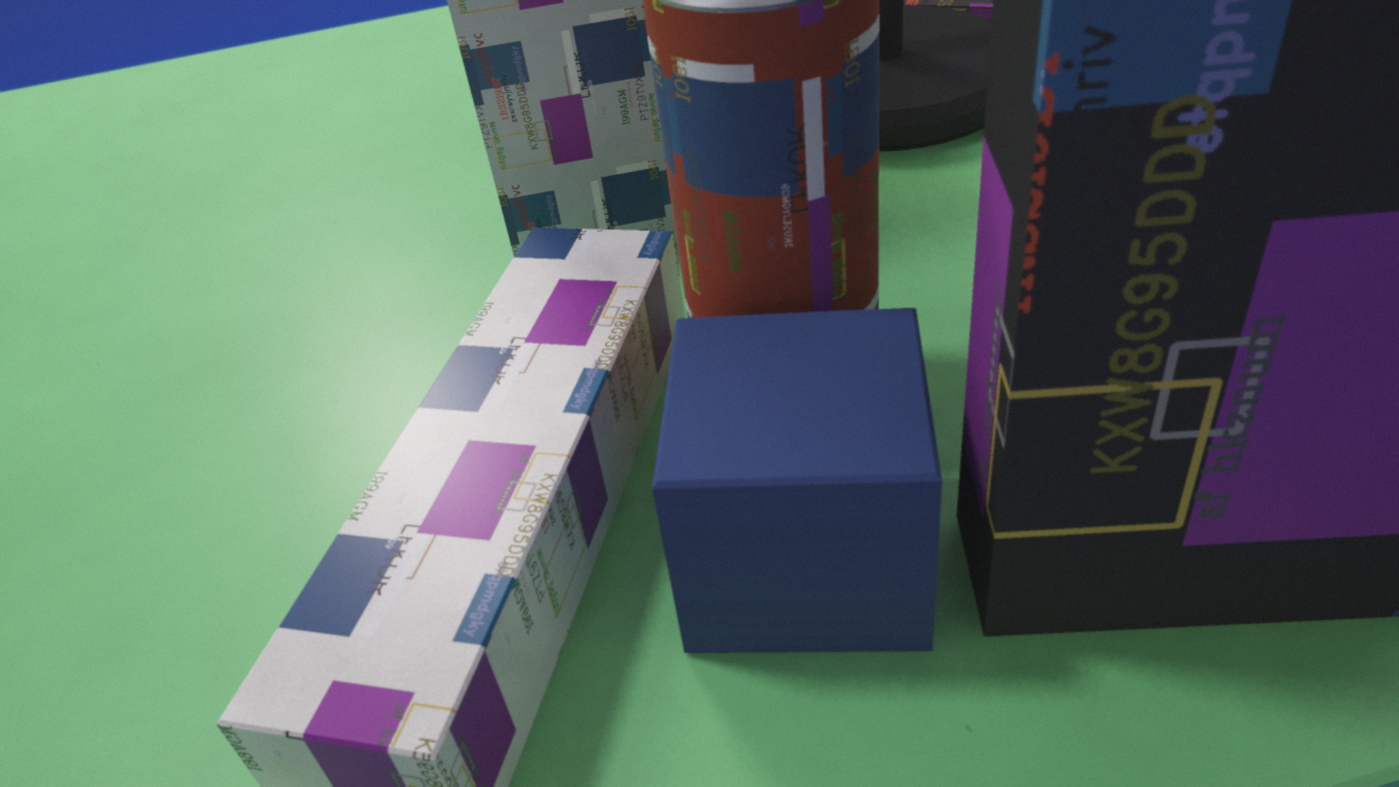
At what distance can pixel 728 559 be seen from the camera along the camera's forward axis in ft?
0.746

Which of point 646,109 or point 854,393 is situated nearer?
point 854,393

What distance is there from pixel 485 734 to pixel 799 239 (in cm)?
13.0

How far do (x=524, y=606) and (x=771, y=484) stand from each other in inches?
2.49

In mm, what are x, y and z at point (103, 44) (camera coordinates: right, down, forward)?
(-1486, -871, 2625)

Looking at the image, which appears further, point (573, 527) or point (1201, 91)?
point (573, 527)

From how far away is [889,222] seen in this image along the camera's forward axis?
38.8cm

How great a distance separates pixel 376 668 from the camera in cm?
21.1

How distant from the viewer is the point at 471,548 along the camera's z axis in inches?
9.18

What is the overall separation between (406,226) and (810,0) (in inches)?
10.00

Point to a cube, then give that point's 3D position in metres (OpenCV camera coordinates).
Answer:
(799,483), at (0.020, 0.018, 0.211)

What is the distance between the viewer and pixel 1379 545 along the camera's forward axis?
222 mm

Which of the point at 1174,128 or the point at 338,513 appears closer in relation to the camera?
the point at 1174,128

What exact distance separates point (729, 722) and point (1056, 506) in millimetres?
86

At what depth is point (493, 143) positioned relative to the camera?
35.3cm

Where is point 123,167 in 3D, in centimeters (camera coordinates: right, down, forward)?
(-27.2, -10.7, 49.8)

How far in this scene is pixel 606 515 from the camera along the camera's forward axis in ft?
0.926

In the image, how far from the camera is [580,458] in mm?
260
